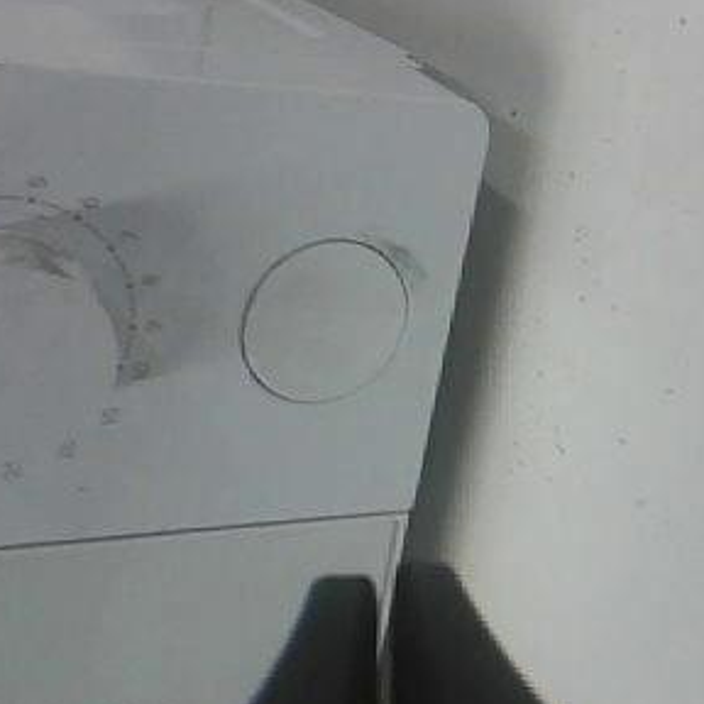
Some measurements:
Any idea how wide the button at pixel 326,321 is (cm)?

approximately 3.4cm

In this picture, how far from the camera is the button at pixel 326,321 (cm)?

approximately 23.8cm

